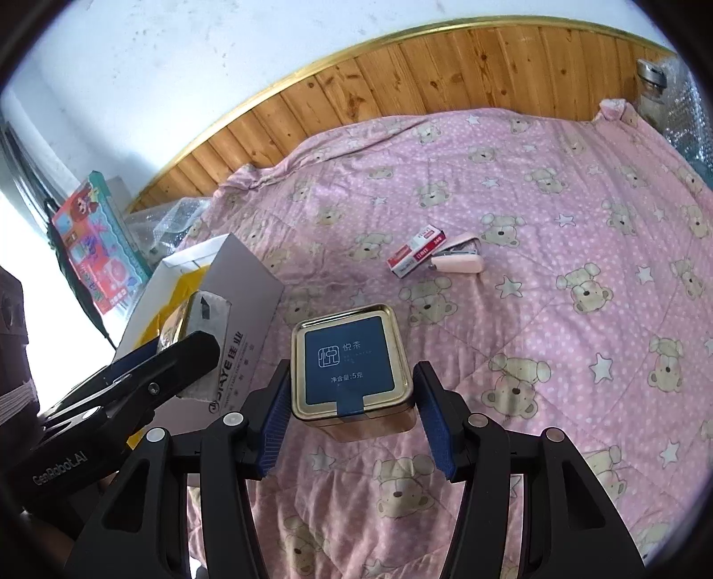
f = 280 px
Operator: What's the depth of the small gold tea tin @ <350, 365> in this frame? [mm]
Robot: It's roughly 105 mm from the lens.
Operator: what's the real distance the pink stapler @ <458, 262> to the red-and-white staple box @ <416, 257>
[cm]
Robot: Best guess: 4.7 cm.
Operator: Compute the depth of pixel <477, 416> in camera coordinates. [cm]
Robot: Around 7.6 cm.
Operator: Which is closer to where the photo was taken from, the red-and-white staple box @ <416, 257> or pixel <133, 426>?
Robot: Pixel <133, 426> is nearer the lens.
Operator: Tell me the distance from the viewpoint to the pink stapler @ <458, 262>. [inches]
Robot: It's roughly 10.9 in from the lens.
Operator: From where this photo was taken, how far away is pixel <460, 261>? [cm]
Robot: Maybe 27.4 cm.
